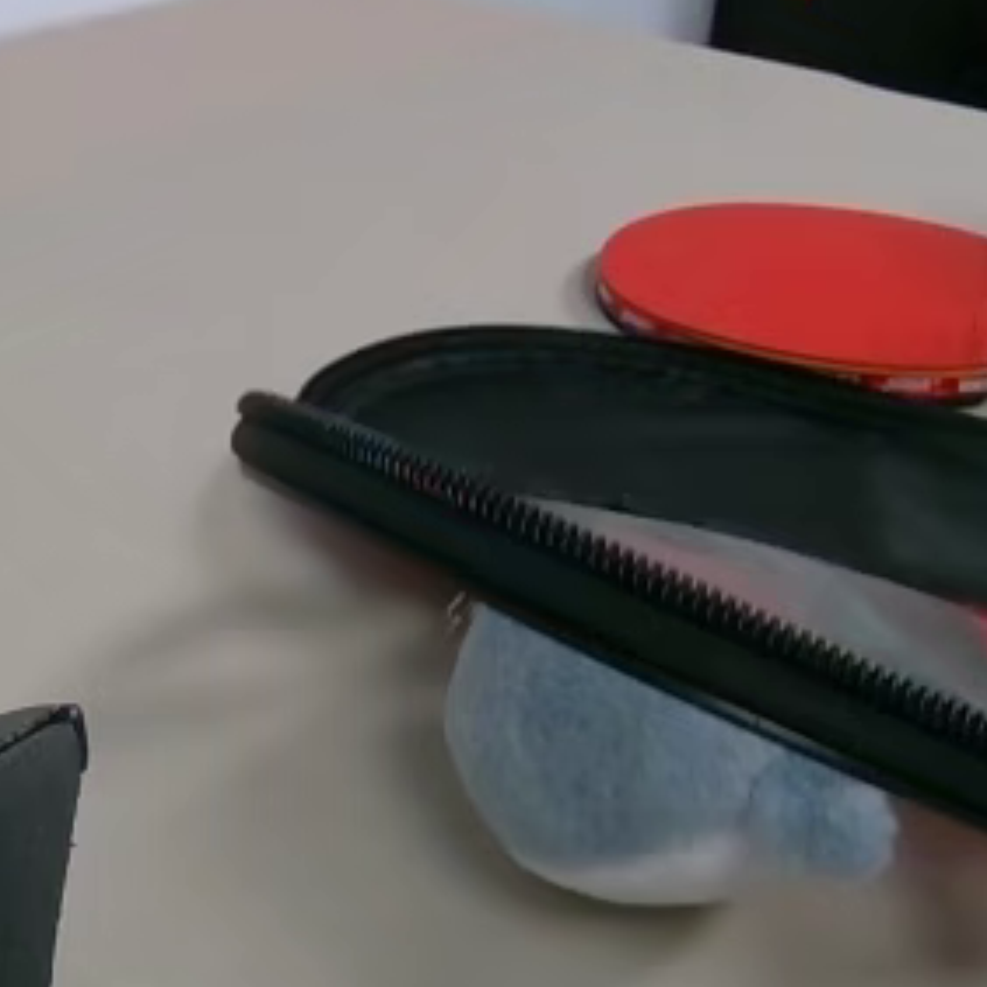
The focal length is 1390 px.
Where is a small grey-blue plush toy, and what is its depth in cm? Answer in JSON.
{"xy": [635, 799], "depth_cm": 20.2}
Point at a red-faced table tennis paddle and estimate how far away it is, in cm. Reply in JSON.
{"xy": [915, 309], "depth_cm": 45.2}
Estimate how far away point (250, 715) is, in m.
0.280
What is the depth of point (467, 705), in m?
0.220
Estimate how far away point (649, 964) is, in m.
0.231
